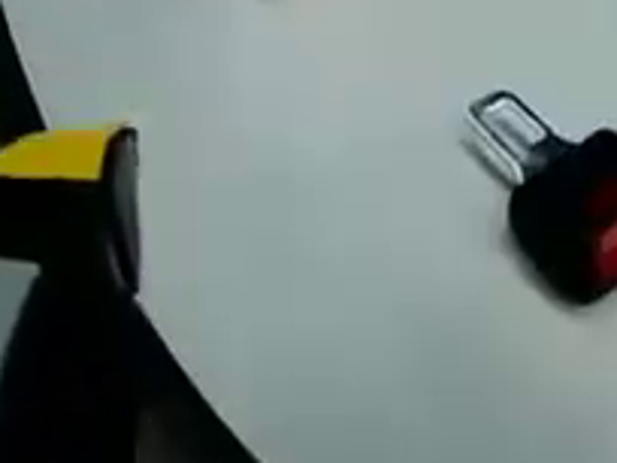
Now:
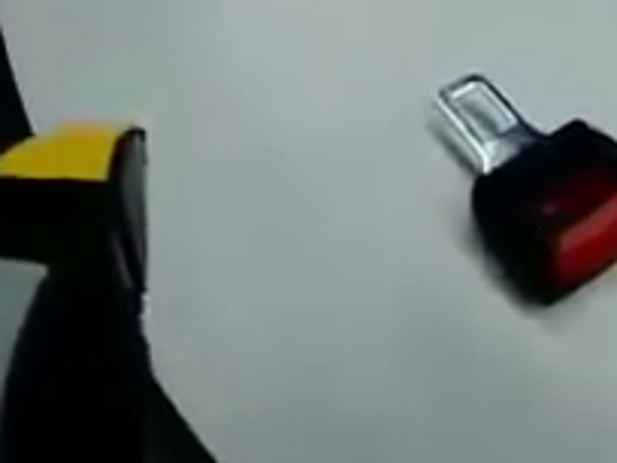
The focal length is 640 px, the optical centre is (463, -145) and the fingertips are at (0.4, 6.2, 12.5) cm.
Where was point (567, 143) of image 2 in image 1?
[595, 151]
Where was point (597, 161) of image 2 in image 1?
out of view
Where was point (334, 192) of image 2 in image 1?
[370, 207]
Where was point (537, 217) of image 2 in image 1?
[576, 220]
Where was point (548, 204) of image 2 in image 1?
[585, 208]
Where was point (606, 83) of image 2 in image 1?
out of view
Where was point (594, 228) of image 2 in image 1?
out of view
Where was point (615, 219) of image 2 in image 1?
out of view
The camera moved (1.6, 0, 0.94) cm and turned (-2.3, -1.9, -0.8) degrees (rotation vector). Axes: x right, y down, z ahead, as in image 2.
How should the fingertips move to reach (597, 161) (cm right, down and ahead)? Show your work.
Match in image 1: out of view, so can't triangulate
Depth ≈ 17.8 cm
Right of the camera ≈ 4.1 cm
Down from the camera ≈ 9.4 cm
From the fingertips = (right, down, depth) - fingertips = (4.1, 9.4, 17.8) - (0.4, 6.2, 12.5) = (3.7, 3.2, 5.3) cm
Between the fingers? no
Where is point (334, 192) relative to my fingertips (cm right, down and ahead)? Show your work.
Match in image 1: (370, 207)
Lens distortion: noticeable, but triangulation still works here
With the camera's turn undone = (370, 207) rotated by (2.3, 1.9, 0.8) degrees = (389, 172)
Shift in x = 389 - 334 = 55 px
Pixels from centre = 389 - 463 = -74 px
Depth = (focal length × move right - pixels from centre × move ahead) / shift = (640 × 1.6 - (-74) × 0.94) / 55 = (1024 - (-69.56)) / 55 = 1093.56 / 55 = 19.9 cm
Right of the camera ≈ -4.5 cm
Down from the camera ≈ 11.8 cm
From the fingertips = (right, down, depth) - fingertips = (-4.5, 11.8, 19.9) - (0.4, 6.2, 12.5) = (-4.9, 5.6, 7.4) cm
Between the fingers? no
